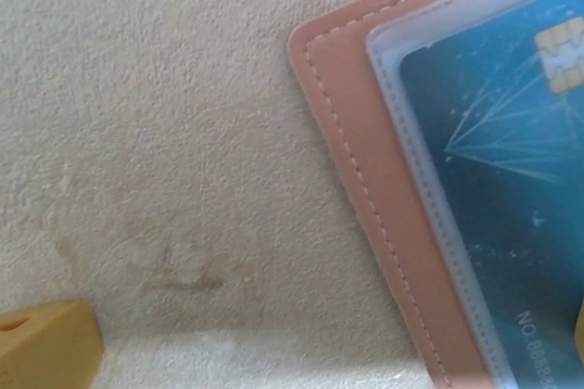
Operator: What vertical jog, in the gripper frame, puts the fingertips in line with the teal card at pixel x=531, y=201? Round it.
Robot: 0.02 m up.
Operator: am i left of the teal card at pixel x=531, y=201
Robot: Yes
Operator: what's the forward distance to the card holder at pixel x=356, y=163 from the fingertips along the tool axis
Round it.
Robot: 0.01 m forward.
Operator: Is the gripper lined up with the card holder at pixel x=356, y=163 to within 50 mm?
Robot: Yes
